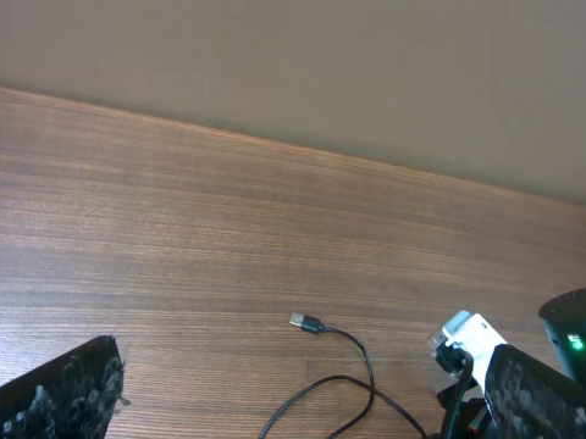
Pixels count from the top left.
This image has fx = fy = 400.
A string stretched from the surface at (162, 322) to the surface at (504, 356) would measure 0.342 m.
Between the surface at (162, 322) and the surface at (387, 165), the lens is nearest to the surface at (162, 322).
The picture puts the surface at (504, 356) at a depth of 0.087 m.
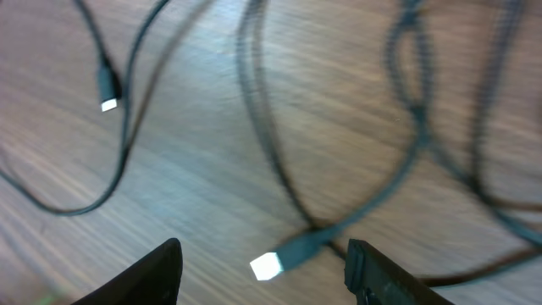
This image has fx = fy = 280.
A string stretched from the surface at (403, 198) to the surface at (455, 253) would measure 0.035 m.
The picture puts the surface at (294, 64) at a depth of 0.148 m.
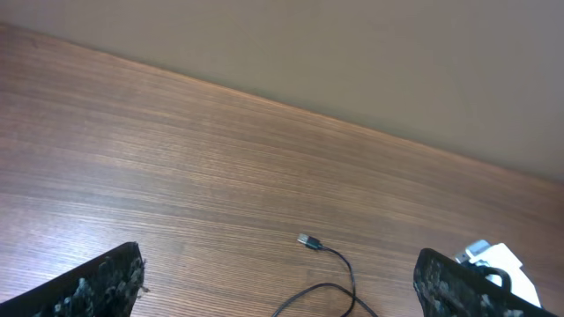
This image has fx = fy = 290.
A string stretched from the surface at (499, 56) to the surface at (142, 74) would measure 0.561 m.
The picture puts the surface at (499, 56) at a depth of 0.414 m.
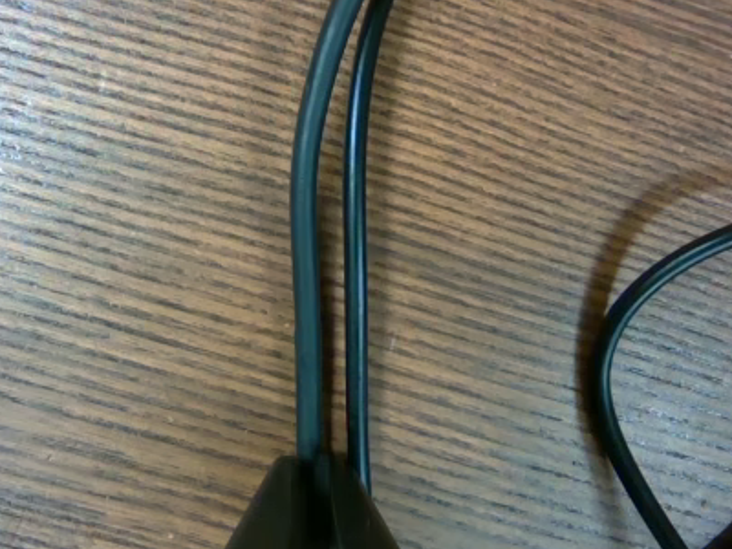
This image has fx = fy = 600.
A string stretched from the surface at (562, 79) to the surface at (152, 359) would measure 0.082 m.
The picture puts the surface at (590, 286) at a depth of 0.104 m.
